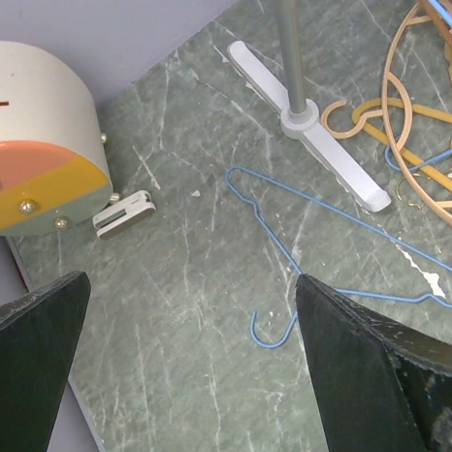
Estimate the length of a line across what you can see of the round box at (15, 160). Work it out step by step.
Actual size ≈ 28.1 cm
Edge pixels: (12, 234), (21, 43)
Size in the image = sqrt((21 - 12)^2 + (234 - 43)^2) = 191 px
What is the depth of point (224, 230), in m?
0.585
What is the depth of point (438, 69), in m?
0.557
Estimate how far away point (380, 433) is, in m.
0.083
